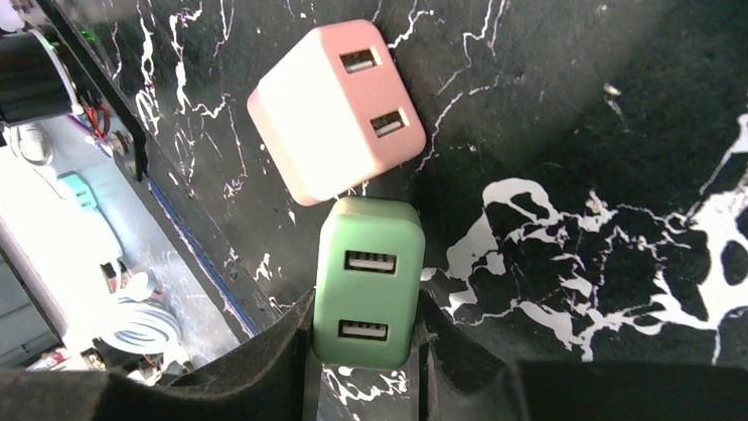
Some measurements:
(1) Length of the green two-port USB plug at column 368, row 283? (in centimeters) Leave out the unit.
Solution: 4.6
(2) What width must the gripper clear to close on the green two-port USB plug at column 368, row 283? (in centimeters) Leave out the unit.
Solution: 2.6
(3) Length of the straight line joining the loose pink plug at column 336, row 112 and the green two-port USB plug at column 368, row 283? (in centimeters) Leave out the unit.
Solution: 4.5
